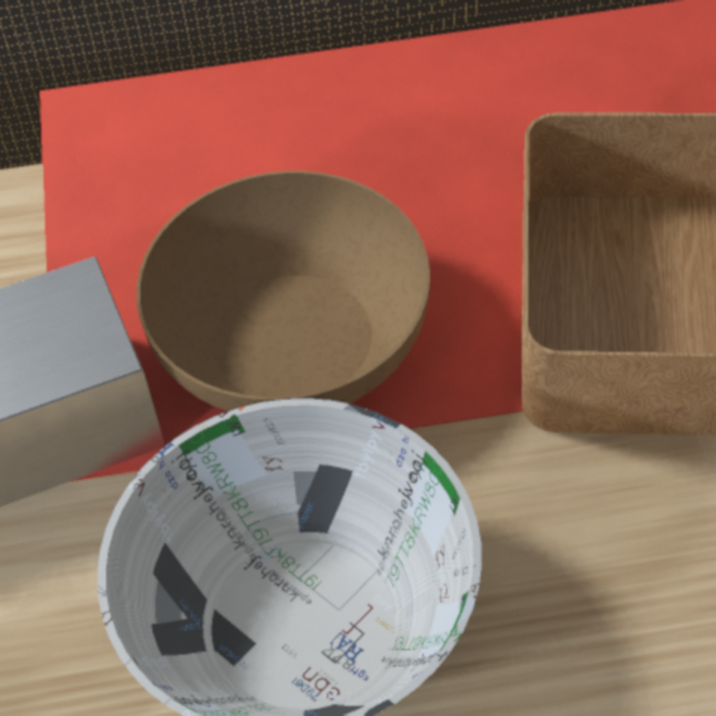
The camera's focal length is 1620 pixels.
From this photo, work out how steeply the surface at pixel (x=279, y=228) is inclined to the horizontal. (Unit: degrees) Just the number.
51
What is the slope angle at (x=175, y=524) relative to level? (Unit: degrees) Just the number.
59
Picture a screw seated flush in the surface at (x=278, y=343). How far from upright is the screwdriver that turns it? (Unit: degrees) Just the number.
0
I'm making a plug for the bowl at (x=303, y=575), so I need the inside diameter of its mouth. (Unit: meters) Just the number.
0.169
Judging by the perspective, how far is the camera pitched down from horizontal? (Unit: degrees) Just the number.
53
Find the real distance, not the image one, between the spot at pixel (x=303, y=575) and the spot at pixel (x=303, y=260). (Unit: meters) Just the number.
0.201
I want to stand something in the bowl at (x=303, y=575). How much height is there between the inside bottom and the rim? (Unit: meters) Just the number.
0.065
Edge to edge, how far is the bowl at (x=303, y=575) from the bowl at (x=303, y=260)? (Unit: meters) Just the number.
0.015
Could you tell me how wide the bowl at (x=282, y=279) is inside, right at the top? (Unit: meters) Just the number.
0.152
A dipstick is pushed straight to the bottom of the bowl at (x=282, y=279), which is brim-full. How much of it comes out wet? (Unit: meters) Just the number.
0.051
